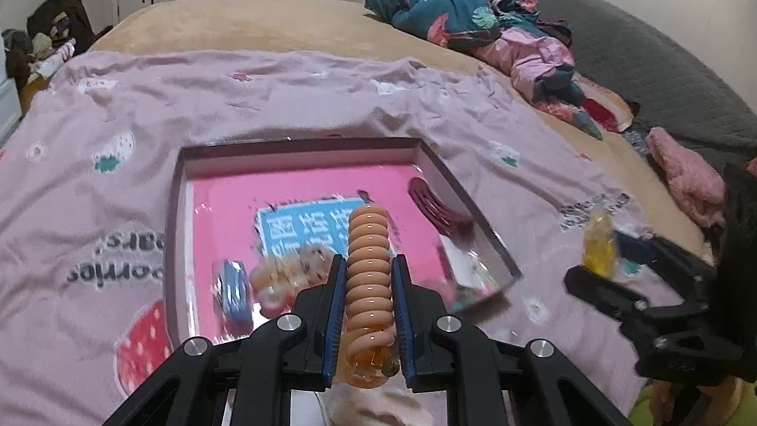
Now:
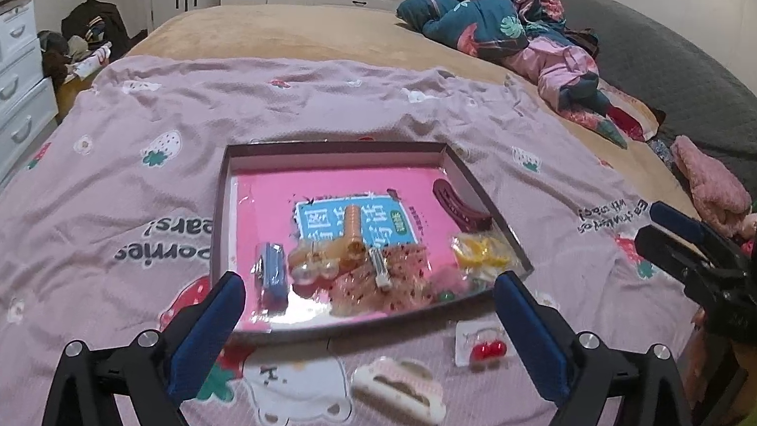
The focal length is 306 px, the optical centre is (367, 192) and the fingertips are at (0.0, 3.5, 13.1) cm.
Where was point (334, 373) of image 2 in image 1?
[312, 407]
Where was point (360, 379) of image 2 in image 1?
[341, 414]
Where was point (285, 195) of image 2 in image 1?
[246, 201]
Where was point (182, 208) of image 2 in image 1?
[133, 220]
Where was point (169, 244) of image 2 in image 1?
[121, 263]
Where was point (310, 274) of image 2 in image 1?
[277, 296]
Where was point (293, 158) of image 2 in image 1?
[254, 159]
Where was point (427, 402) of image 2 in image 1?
out of view
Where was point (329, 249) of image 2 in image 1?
[295, 264]
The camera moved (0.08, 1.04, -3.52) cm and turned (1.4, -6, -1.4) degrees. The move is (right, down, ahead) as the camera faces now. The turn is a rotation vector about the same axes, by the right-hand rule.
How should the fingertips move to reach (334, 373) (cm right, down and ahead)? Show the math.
Same point in image 1: (312, 407)
Lens distortion: too large to triangulate
Estimated depth ≈ 20.6 cm
Right of the camera ≈ -2.5 cm
Down from the camera ≈ 14.0 cm
From the fingertips = (right, down, depth) - fingertips = (-2.5, 14.0, 20.6) - (0.0, 3.5, 13.1) = (-2.5, 10.5, 7.5) cm
Between the fingers? no
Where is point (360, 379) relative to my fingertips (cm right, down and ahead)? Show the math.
Same point in image 1: (341, 414)
Lens distortion: too large to triangulate
Estimated depth ≈ 18.5 cm
Right of the camera ≈ -0.5 cm
Down from the camera ≈ 13.1 cm
From the fingertips = (right, down, depth) - fingertips = (-0.5, 13.1, 18.5) - (0.0, 3.5, 13.1) = (-0.5, 9.6, 5.4) cm
Between the fingers? no
